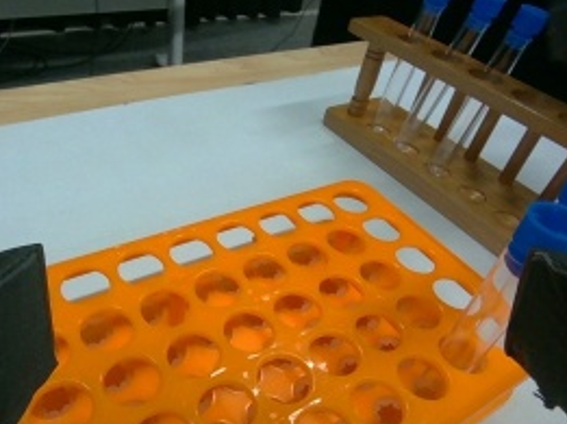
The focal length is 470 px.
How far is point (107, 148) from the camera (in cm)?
33.4
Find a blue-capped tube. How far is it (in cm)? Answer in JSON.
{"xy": [429, 16], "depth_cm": 30.1}
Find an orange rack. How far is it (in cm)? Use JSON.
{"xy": [253, 385], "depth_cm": 15.5}
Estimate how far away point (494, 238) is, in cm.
29.4
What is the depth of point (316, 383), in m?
0.16
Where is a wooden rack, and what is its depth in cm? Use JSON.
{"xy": [479, 196], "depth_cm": 32.0}
